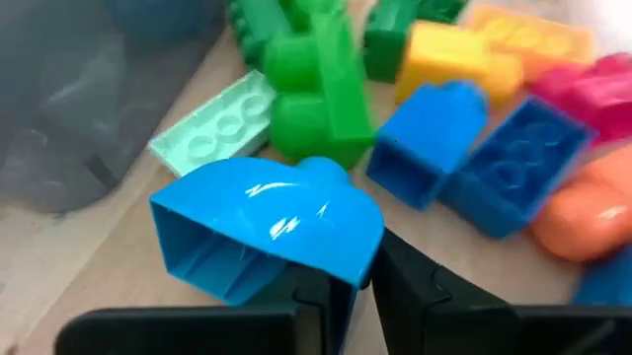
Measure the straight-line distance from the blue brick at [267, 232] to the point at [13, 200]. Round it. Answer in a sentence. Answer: That's roughly 12 cm.
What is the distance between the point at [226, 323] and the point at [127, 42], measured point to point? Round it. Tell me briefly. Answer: roughly 13 cm
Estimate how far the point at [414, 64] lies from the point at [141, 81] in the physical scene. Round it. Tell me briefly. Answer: Close to 12 cm.
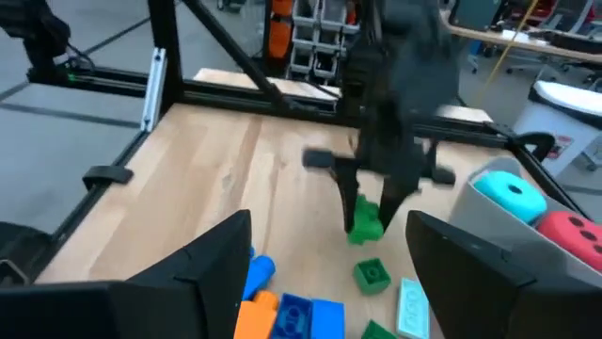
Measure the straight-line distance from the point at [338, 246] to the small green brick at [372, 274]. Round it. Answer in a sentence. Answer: That's roughly 6 cm.
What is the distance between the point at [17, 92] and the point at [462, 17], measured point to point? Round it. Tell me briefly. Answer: roughly 297 cm
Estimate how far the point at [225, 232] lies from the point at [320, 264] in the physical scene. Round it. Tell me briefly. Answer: Close to 31 cm.
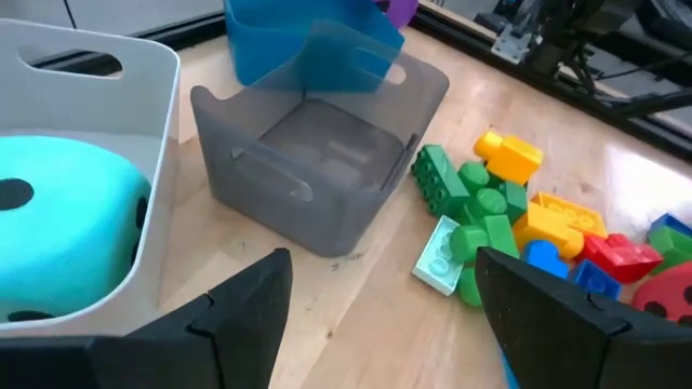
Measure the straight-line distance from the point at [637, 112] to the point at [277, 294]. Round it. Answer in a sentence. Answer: That's roughly 64 cm.
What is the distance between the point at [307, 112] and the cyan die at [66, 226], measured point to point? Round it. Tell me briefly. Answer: roughly 26 cm
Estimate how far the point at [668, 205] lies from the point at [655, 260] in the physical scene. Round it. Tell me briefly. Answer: Close to 19 cm.
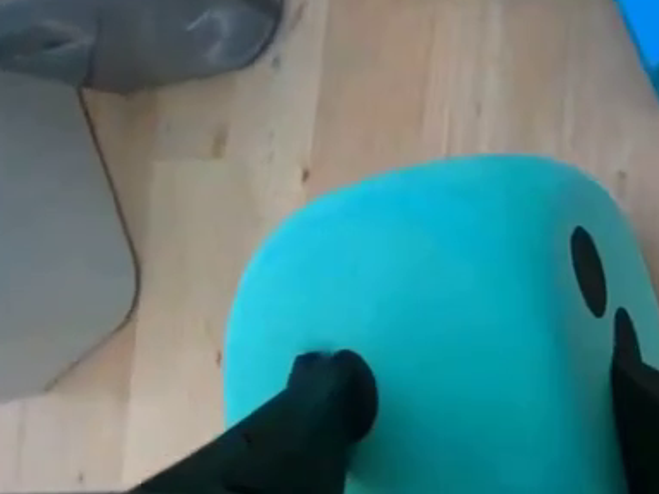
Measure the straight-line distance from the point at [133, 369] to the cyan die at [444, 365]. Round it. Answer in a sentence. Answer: That's roughly 19 cm.
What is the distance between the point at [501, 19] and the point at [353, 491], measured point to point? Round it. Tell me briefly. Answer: roughly 13 cm
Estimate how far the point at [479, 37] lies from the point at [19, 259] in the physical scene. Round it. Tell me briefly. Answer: Close to 18 cm.
